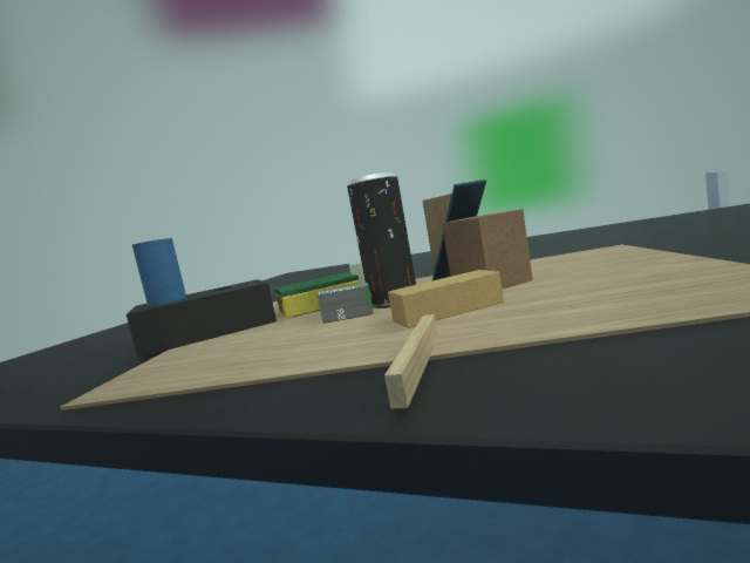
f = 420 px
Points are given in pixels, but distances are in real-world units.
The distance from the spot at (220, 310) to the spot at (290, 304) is 7.3 cm.
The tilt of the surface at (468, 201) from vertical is 35°.
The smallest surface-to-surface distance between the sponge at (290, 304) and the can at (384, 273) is 3.5 cm.
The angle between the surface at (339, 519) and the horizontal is 0°.
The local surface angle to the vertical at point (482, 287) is 0°.
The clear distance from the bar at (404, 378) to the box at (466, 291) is 3.7 cm.
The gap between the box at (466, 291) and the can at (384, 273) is 5.4 cm.
